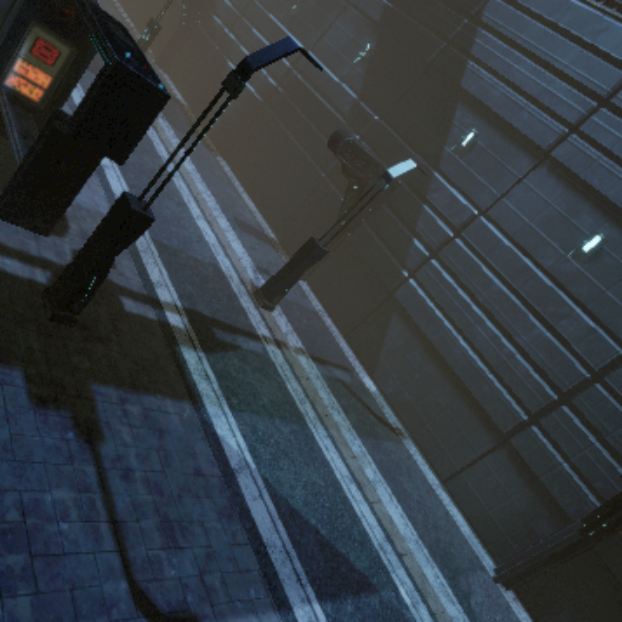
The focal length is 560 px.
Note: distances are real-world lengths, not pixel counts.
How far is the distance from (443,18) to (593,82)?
6330 millimetres

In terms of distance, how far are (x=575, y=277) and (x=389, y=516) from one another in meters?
8.67

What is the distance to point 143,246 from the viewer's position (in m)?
13.5

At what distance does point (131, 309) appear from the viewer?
11.0 metres

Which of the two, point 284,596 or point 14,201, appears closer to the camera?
point 284,596

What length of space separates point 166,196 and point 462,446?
38.8 ft

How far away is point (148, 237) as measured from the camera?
14.1 metres

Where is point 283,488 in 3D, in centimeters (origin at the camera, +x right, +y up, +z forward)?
(-59, -342, 1054)

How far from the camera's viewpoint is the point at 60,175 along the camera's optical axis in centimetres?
973

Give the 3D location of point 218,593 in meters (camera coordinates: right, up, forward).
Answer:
(-1.31, -3.94, 7.44)

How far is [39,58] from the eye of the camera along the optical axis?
1148 cm

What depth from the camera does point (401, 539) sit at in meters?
12.7

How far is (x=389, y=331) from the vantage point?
19612mm

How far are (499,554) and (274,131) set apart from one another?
18.6 m

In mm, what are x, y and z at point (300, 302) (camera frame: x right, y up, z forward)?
(-508, 250, 19749)

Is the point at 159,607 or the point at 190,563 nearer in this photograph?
the point at 159,607

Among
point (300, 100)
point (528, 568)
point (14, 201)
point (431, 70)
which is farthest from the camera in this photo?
point (300, 100)

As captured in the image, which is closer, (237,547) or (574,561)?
(237,547)

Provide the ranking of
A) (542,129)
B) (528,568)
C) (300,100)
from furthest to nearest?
(300,100) → (542,129) → (528,568)

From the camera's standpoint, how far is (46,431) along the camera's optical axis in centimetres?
708

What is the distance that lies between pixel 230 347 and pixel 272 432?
97.6 inches

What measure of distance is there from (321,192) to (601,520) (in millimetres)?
14467

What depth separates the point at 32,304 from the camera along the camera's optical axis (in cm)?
874
